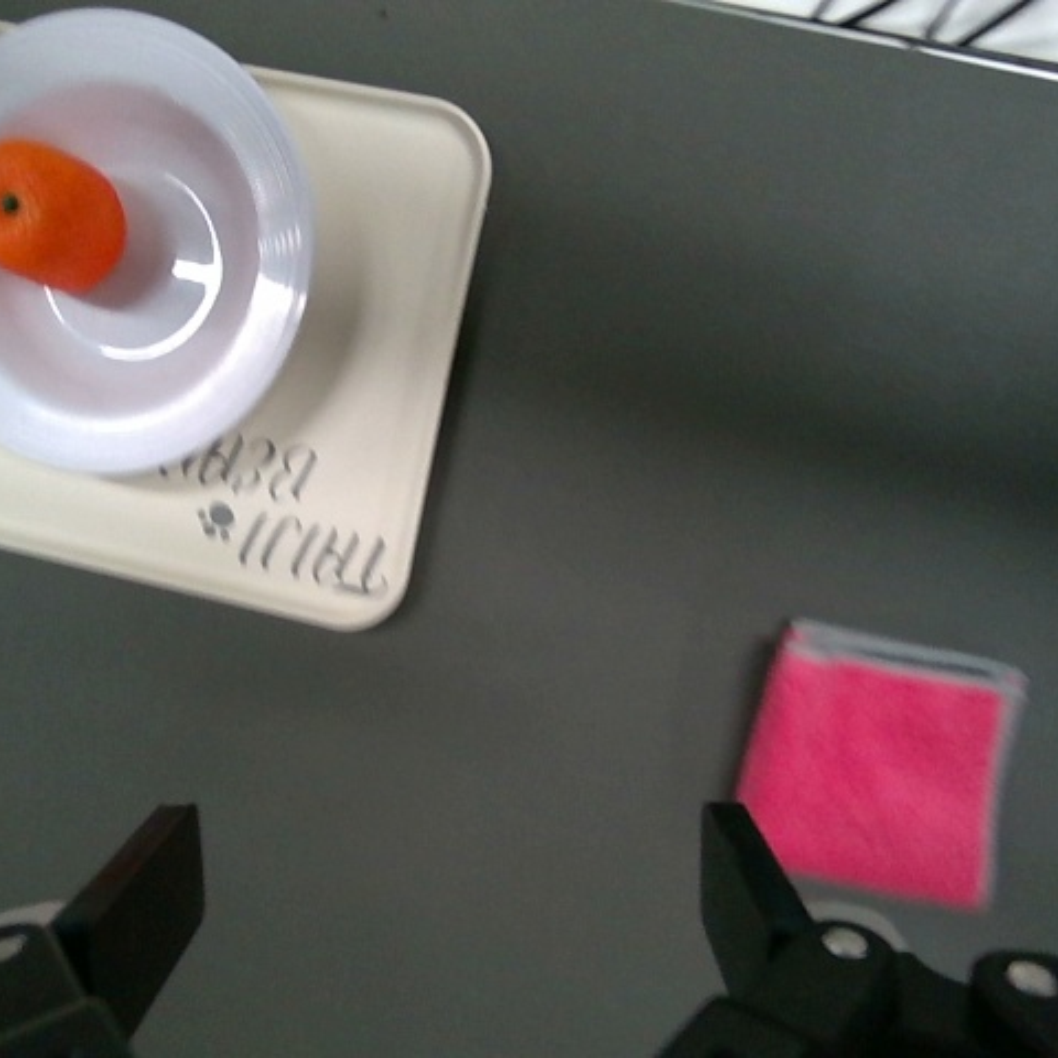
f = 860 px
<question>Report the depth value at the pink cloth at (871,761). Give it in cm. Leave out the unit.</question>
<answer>41.0</answer>
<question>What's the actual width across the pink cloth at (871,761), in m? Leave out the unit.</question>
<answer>0.118</answer>
